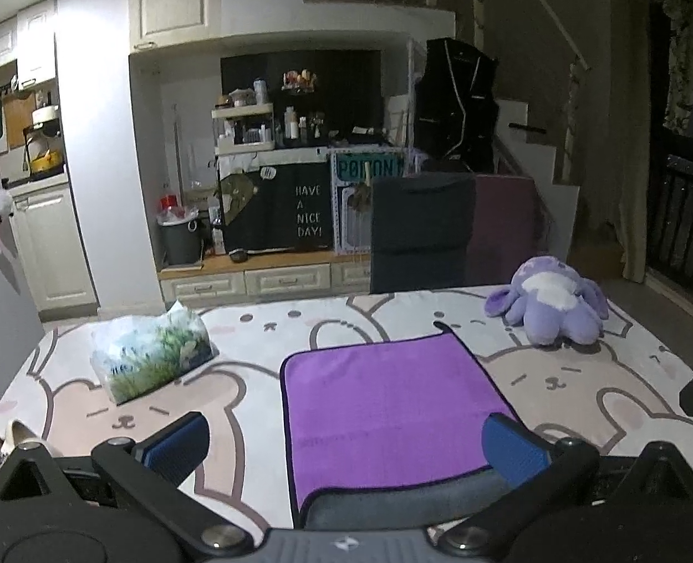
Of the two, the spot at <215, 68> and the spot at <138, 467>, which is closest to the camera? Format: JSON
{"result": "spot at <138, 467>"}

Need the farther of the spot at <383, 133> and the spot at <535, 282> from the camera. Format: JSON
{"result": "spot at <383, 133>"}

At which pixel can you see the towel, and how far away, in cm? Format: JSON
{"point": [391, 408], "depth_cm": 52.1}

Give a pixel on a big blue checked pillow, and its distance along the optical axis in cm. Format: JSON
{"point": null, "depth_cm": null}

